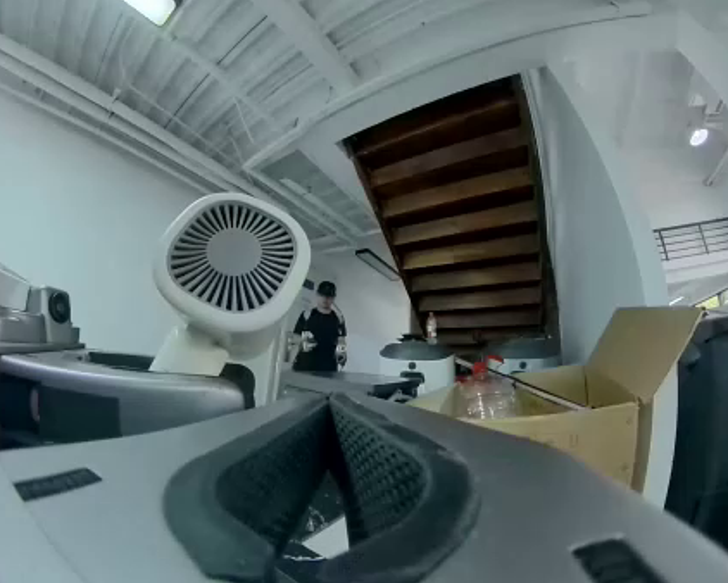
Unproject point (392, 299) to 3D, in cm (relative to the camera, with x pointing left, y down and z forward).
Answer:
(-49.7, 13.8, 456.8)

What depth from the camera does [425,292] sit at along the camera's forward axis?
266.3 cm

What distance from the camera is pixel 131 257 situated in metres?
1.55

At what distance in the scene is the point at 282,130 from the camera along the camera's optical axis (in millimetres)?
1577

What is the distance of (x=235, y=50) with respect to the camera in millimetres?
1068

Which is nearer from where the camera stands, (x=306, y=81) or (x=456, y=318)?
(x=306, y=81)

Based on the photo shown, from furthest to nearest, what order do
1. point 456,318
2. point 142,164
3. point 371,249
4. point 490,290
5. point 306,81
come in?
point 371,249
point 456,318
point 490,290
point 142,164
point 306,81

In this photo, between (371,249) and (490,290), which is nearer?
(490,290)

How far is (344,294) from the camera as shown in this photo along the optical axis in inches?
139.74

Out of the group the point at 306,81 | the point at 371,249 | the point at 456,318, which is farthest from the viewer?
the point at 371,249

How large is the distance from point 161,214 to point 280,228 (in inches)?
93.49

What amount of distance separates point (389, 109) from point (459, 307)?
1856mm

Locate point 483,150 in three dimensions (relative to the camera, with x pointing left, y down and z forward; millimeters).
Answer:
(-804, -897, 1503)

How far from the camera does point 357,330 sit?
146.42 inches

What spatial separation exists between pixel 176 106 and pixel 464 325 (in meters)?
3.25

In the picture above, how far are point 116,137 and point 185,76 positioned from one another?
28.83 inches

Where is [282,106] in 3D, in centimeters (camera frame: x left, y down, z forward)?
(56.4, -131.8, 152.4)

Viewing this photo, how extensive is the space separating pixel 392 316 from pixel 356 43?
3903 millimetres

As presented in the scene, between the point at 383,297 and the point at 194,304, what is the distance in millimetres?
4292

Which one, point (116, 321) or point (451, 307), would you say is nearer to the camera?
point (116, 321)

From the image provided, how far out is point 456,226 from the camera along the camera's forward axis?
77.28 inches

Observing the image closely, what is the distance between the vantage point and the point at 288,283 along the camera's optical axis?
4.43 inches

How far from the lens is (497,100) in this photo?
1266 millimetres
